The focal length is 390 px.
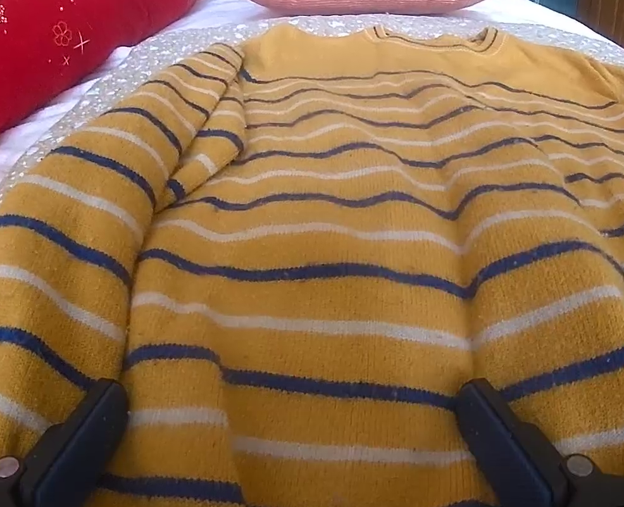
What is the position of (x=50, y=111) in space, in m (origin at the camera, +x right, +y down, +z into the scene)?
(-0.288, -0.162, 0.341)

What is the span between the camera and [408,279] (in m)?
0.12

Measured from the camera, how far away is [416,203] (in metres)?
0.15

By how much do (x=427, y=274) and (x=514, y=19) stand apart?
0.67 meters

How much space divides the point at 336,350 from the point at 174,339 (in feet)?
0.16

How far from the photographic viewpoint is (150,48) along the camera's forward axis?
0.42 meters

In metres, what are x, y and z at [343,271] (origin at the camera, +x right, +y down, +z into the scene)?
(0.010, 0.006, 0.128)

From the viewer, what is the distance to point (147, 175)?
0.15 meters

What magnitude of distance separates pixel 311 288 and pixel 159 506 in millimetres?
80

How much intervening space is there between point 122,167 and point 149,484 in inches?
4.50

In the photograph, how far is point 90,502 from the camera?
7.4cm

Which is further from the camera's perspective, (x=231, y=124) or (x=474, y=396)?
(x=231, y=124)

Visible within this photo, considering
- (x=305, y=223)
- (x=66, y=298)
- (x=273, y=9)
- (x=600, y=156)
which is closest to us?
(x=66, y=298)

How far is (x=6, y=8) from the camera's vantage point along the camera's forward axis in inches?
10.01

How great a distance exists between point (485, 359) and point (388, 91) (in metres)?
0.20

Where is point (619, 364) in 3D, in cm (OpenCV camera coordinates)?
(8.2, 2.8, 7.6)

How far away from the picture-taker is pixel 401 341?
0.358 feet

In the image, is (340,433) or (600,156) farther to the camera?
(600,156)

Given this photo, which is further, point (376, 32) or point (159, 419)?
point (376, 32)

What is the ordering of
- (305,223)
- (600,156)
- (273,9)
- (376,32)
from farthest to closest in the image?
1. (273,9)
2. (376,32)
3. (600,156)
4. (305,223)

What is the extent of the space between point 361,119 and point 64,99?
374 millimetres

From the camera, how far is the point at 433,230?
0.14 metres

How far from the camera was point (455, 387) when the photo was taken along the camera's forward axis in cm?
10.0
